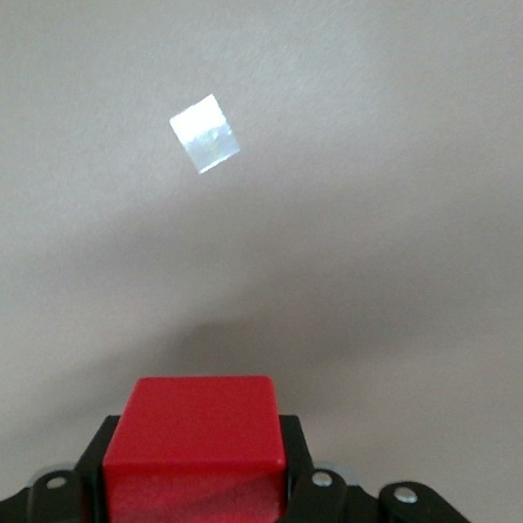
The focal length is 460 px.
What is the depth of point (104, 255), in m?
0.223
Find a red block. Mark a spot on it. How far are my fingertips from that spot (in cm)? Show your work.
Where the fingertips would meet: pixel (200, 439), depth ≈ 16.4 cm
Red block: pixel (195, 461), depth ≈ 12.2 cm
Ahead = object depth - fingertip depth = 12.2 - 16.4 = -4.2 cm
Right of the fingertips ≈ 0.1 cm
Down from the fingertips ≈ -1.0 cm
Distance = √(ahead² + right² + down²) = √((-4.2)² + 0.1² + (-1.0)²) = 4.3 cm
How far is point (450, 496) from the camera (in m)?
0.259
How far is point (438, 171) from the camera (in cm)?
21.9
